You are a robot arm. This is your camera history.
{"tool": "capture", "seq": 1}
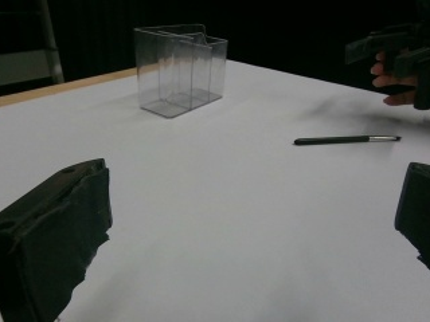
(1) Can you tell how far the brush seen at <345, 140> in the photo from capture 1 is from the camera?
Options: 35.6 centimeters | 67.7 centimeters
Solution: 35.6 centimeters
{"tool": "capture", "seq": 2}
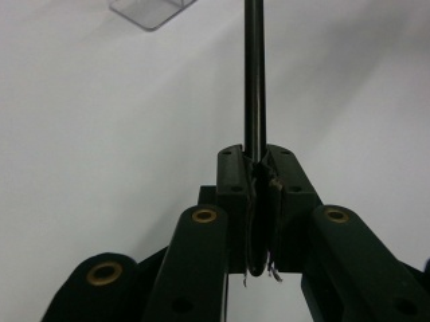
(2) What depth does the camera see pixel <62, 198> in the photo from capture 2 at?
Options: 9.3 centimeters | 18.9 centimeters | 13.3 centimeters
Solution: 18.9 centimeters
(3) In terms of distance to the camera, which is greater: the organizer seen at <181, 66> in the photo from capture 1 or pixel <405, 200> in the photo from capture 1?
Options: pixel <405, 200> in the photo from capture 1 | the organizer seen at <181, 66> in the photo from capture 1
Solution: the organizer seen at <181, 66> in the photo from capture 1
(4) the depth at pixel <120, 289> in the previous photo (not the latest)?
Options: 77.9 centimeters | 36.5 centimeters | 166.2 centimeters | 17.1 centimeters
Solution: 17.1 centimeters
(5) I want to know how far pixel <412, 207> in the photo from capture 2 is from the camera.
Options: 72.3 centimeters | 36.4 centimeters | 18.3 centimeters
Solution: 18.3 centimeters
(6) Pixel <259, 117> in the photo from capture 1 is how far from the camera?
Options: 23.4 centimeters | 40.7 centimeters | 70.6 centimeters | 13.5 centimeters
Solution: 40.7 centimeters
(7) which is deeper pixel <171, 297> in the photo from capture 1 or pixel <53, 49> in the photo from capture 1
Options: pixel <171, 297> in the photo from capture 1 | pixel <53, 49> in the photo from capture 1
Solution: pixel <53, 49> in the photo from capture 1
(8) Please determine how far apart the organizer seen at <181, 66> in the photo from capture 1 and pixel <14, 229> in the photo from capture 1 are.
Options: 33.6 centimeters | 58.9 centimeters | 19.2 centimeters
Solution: 33.6 centimeters
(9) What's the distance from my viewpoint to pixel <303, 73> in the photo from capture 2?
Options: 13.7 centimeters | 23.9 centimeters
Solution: 23.9 centimeters
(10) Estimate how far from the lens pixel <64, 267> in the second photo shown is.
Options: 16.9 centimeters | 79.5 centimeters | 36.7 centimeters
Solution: 16.9 centimeters
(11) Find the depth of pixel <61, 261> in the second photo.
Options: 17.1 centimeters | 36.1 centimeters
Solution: 17.1 centimeters
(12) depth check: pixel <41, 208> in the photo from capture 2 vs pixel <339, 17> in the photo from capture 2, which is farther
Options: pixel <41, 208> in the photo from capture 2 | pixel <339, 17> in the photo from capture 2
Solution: pixel <339, 17> in the photo from capture 2
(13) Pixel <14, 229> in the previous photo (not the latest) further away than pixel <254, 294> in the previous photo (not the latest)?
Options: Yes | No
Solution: No
